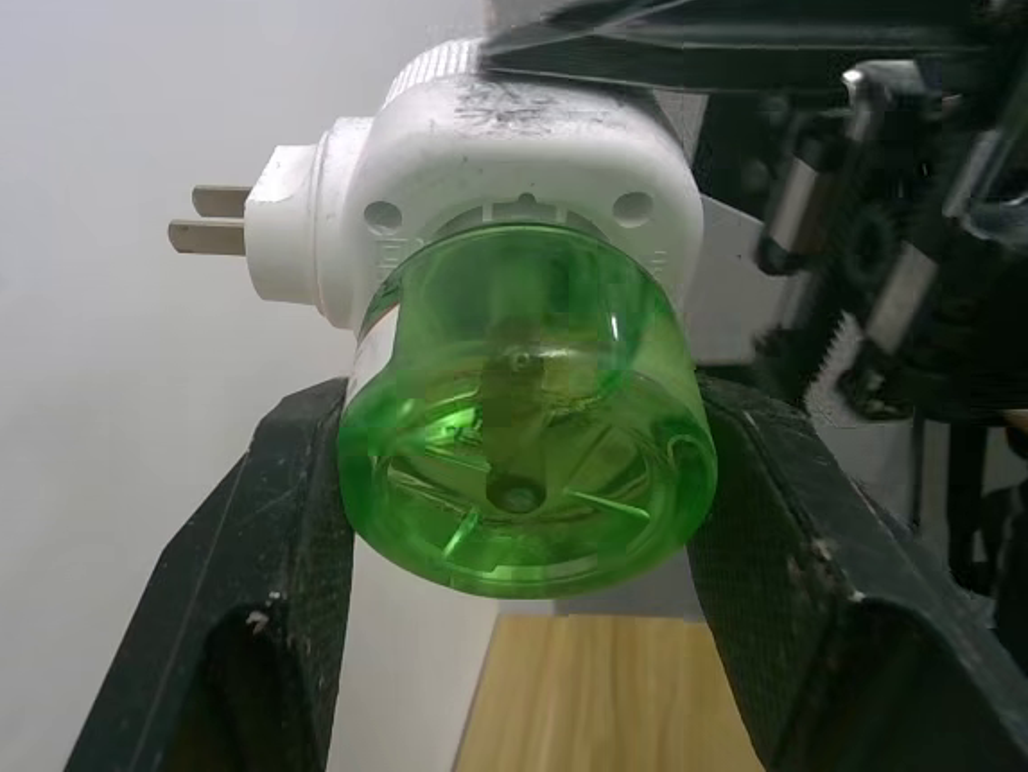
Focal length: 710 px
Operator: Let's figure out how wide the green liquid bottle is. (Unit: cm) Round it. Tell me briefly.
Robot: About 4 cm, judging by the image.
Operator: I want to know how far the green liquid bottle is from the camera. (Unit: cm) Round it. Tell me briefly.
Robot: Somewhere near 7 cm.
